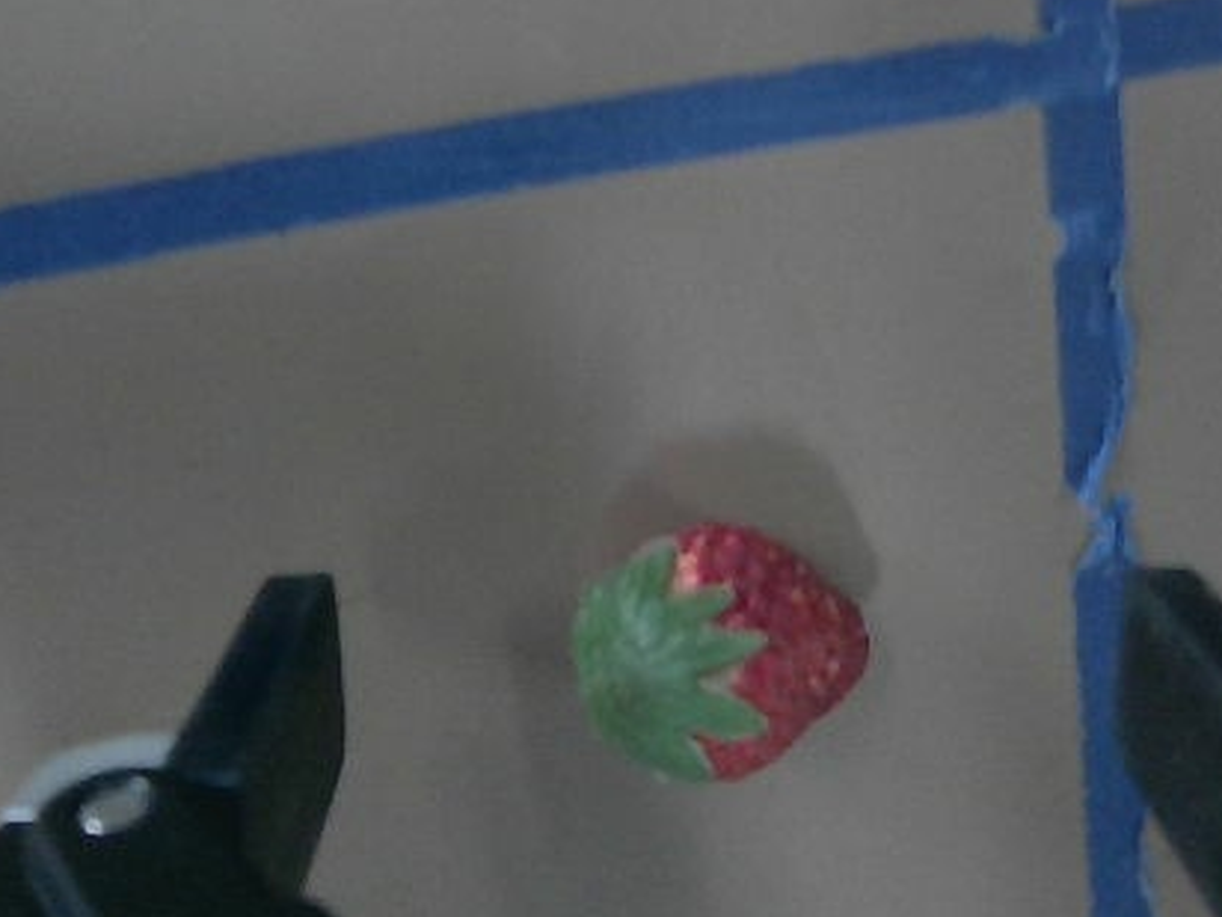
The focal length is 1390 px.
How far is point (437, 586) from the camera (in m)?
0.189
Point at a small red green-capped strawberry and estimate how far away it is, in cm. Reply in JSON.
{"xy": [716, 642], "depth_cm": 17.6}
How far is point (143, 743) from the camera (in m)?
0.193
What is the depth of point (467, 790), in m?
0.200
